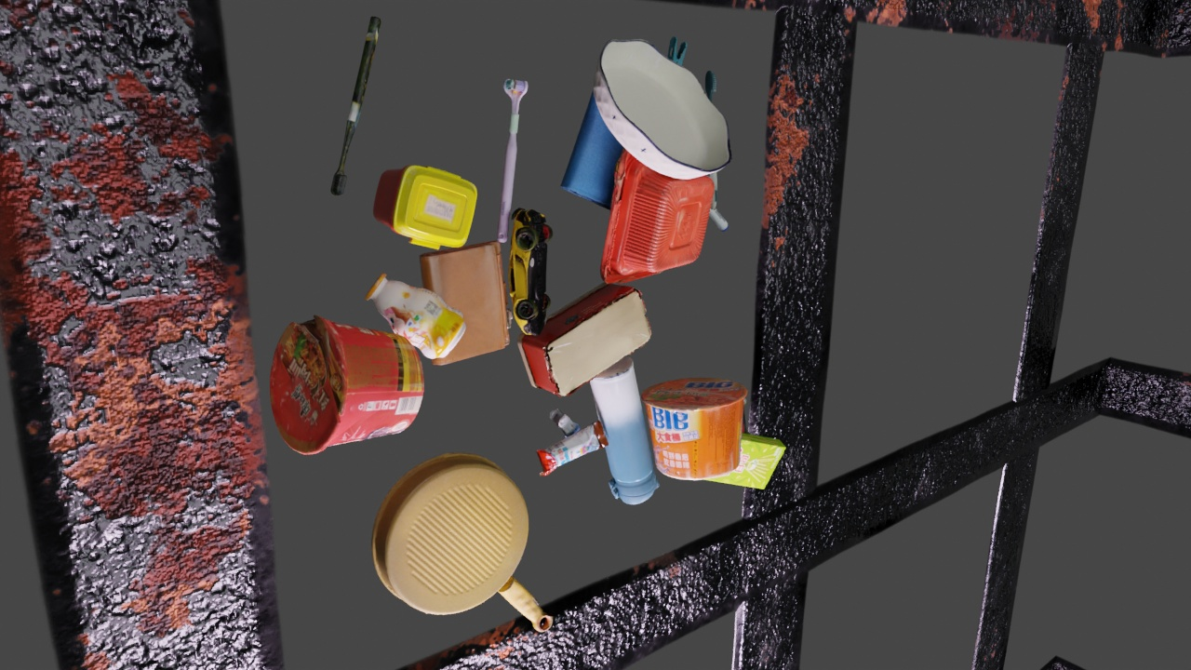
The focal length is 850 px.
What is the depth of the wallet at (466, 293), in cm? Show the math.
Edges: (459, 248), (474, 357)
Real span ≈ 13.0 cm
Apparent span = √((474 − 459)² + (357 − 248)²) = 110 px
Depth = focal length × real span ÷ apparent span = 850 × 13.0 ÷ 110 = 100.5 cm
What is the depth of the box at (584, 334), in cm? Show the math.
Edges: (527, 376), (643, 300)
Real span ≈ 18.0 cm
Apparent span = √((643 − 527)² + (376 − 300)²) = 139 px
Depth = focal length × real span ÷ apparent span = 850 × 18.0 ÷ 139 = 110.1 cm
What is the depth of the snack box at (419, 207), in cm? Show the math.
Edges: (373, 207), (475, 207)
Real span ≈ 10.9 cm
Apparent span = 475 − 373 = 102 px
Depth = focal length × real span ÷ apparent span = 850 × 10.9 ÷ 102 = 90.8 cm
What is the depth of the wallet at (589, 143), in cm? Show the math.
Edges: (593, 92), (561, 187)
Real span ≈ 12.8 cm
Apparent span = √((593 − 561)² + (187 − 92)²) = 100 px
Depth = focal length × real span ÷ apparent span = 850 × 12.8 ÷ 100 = 108.8 cm
